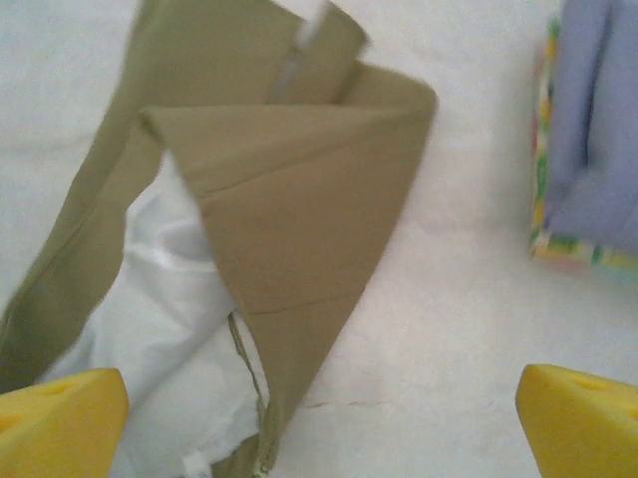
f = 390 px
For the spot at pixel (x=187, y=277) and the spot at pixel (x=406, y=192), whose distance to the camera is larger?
spot at pixel (x=406, y=192)
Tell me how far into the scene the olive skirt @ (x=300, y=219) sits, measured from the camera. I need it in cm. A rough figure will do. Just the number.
23
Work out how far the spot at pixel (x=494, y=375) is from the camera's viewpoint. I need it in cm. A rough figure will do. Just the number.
24
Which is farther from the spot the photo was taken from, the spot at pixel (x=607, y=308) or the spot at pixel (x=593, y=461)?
spot at pixel (x=607, y=308)
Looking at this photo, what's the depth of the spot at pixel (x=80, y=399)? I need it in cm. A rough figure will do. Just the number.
8
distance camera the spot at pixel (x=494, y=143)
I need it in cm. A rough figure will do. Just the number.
30
